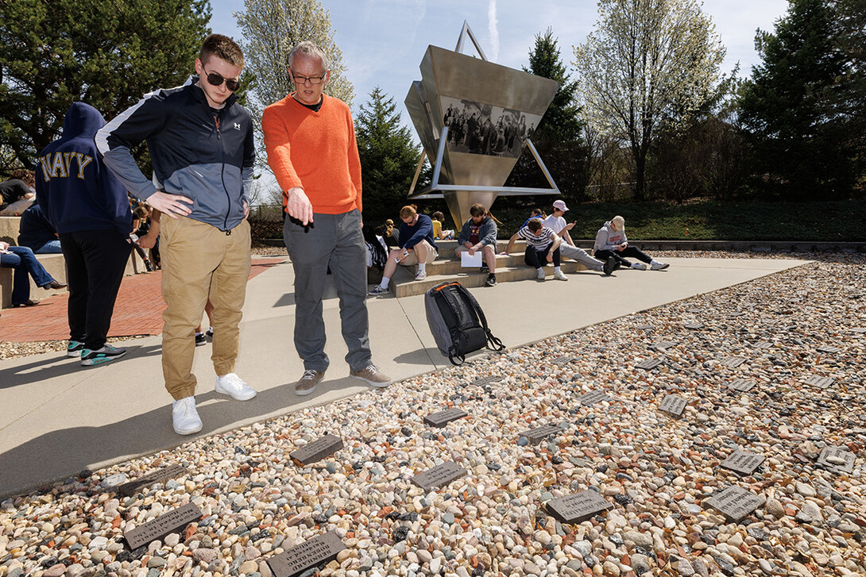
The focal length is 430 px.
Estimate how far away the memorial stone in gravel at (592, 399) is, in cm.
264.5
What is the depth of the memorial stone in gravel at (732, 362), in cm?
316.4
